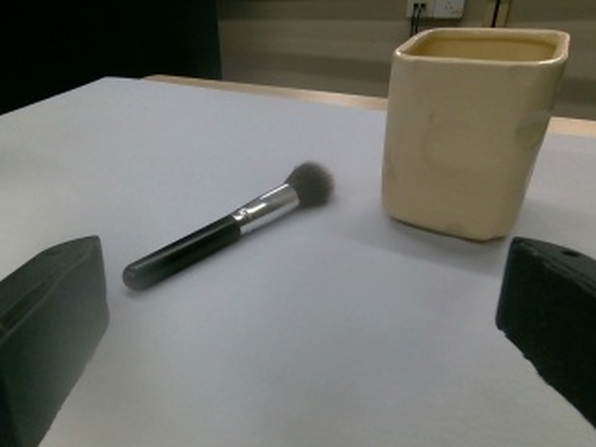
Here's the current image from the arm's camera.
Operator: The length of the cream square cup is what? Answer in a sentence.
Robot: Physically, the cream square cup is about 13.2 cm in length.
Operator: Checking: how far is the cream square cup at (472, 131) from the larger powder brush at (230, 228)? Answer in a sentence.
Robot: Taking depth into account, the cream square cup and the larger powder brush are 15.1 cm apart.
